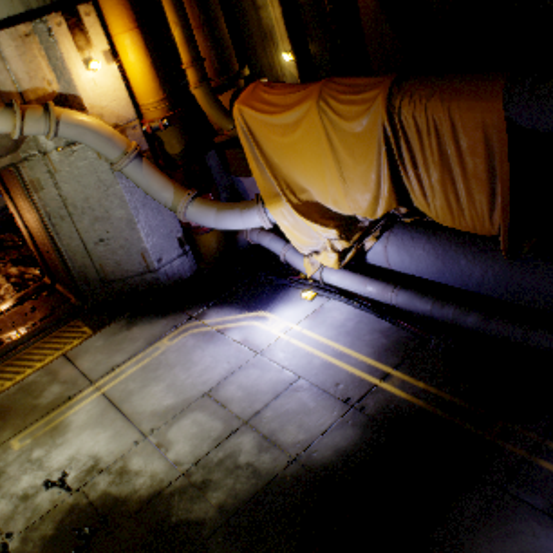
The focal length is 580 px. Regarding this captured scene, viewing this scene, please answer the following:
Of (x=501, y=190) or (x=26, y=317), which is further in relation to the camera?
(x=26, y=317)

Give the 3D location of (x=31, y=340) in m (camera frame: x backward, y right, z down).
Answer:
(-8.33, -3.54, 0.89)

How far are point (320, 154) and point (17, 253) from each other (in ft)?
25.0

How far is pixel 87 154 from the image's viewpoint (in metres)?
7.59

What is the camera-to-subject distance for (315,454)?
5.17 m

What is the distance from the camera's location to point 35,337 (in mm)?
8393

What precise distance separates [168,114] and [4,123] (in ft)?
6.90

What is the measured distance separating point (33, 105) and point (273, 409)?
14.9ft

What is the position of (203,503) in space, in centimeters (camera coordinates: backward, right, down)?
(-507, -63, 190)

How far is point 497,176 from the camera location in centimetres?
511

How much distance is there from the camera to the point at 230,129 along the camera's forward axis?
302 inches

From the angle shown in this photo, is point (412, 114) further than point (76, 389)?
No

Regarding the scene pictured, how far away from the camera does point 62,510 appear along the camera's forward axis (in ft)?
17.9

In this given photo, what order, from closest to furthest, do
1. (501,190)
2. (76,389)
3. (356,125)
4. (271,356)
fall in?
1. (501,190)
2. (356,125)
3. (271,356)
4. (76,389)

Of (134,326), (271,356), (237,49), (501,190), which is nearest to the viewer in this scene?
(501,190)

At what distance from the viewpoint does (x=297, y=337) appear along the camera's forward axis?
6716 mm

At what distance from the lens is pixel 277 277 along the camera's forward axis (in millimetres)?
7839

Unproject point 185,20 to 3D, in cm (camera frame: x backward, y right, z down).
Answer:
(-695, -114, -321)

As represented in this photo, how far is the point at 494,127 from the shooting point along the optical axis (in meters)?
4.83

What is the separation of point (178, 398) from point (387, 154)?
3.42 metres

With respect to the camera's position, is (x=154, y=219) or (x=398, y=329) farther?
(x=154, y=219)

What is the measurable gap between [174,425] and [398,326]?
2.56 m

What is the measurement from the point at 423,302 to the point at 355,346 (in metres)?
0.86
